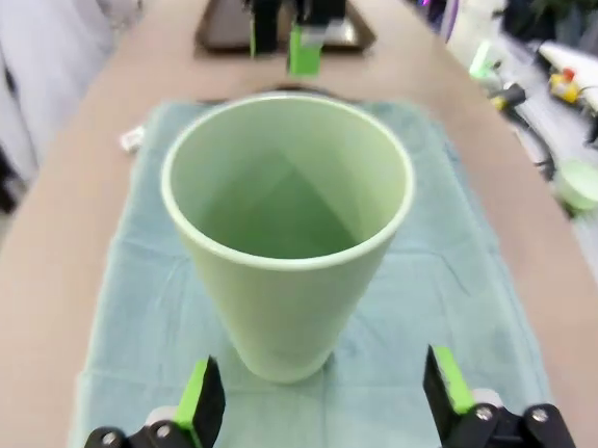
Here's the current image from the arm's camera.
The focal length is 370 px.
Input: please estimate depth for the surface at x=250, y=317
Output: About 12.9 centimeters from the camera.
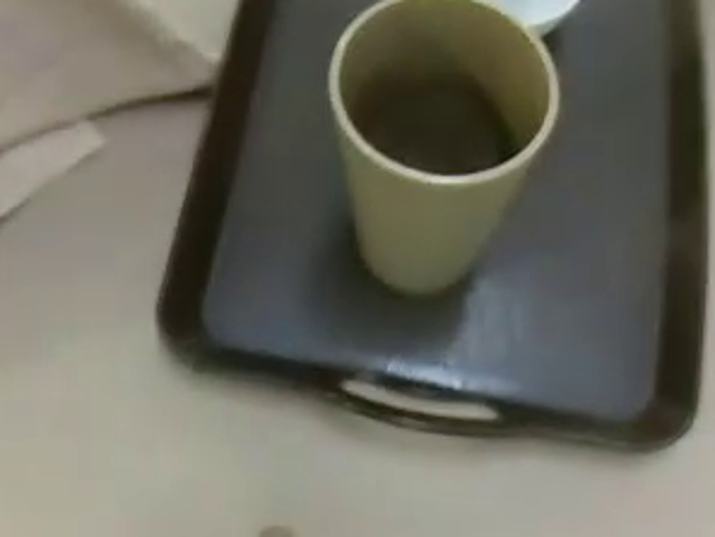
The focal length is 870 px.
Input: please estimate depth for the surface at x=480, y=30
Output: About 36.2 centimeters from the camera.
